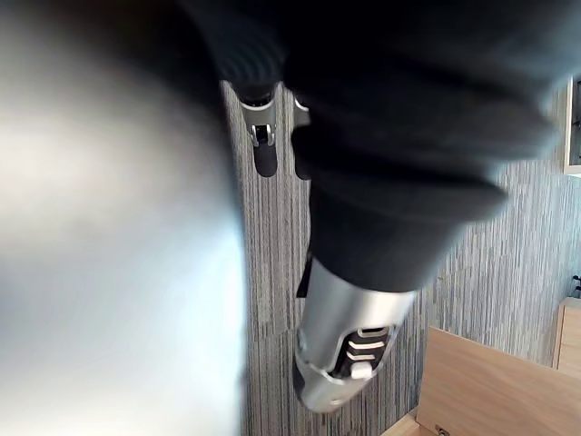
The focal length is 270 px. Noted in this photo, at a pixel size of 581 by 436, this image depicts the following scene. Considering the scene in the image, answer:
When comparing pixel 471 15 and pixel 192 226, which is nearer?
pixel 471 15

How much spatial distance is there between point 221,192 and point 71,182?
31 millimetres

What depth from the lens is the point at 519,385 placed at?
0.955m

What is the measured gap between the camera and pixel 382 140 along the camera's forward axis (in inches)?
1.63

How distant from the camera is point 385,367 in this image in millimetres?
1210

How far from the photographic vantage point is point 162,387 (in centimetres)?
6.6

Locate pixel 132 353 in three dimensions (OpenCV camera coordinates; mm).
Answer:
(-37, 28, 61)

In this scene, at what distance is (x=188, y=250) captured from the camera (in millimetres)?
68

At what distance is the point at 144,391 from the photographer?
6.3cm

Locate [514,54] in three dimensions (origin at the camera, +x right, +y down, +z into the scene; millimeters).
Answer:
(27, -22, 34)

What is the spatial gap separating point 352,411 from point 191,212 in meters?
1.283

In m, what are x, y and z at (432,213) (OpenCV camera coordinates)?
(0.021, -0.002, 0.042)

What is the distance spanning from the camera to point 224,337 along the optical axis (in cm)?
7.9

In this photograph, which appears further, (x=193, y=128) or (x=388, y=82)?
(x=193, y=128)

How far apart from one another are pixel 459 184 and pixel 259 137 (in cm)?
12.6

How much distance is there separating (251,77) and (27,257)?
0.056 meters

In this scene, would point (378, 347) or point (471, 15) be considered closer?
point (471, 15)

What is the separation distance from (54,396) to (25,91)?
0.056 meters

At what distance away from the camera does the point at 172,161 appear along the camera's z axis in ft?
0.207

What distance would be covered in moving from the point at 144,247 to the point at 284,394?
94.9 centimetres

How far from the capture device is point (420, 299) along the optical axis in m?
1.231
